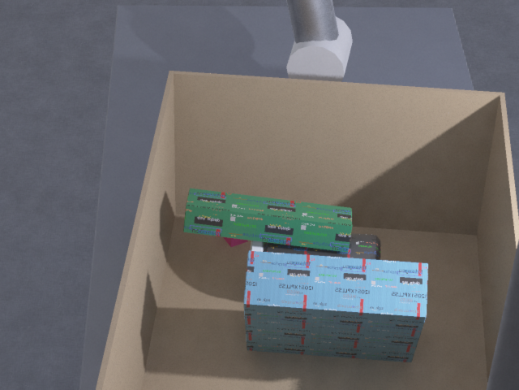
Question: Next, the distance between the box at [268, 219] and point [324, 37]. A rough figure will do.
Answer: Approx. 0.3 metres

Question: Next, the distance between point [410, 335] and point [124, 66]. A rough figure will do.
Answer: Approx. 0.8 metres

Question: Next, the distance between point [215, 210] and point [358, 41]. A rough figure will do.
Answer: Approx. 0.6 metres

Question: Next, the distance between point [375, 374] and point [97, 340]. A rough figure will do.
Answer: Approx. 0.3 metres

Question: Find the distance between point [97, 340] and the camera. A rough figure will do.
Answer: Approx. 1.6 metres

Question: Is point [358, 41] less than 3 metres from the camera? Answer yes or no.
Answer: Yes

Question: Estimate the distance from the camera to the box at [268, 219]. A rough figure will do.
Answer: Approx. 1.6 metres

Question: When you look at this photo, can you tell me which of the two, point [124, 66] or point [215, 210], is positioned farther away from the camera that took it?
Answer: Point [124, 66]

